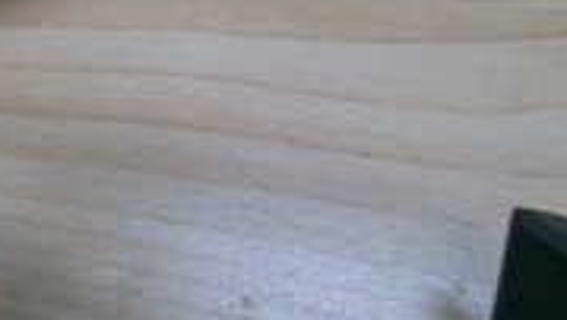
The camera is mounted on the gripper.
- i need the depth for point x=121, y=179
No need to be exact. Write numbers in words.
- eleven centimetres
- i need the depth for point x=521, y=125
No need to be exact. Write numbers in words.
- thirteen centimetres
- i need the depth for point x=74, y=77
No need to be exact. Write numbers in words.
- twelve centimetres
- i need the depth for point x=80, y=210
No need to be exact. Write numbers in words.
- eleven centimetres
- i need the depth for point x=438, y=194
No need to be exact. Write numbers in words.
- twelve centimetres
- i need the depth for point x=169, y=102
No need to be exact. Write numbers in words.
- twelve centimetres
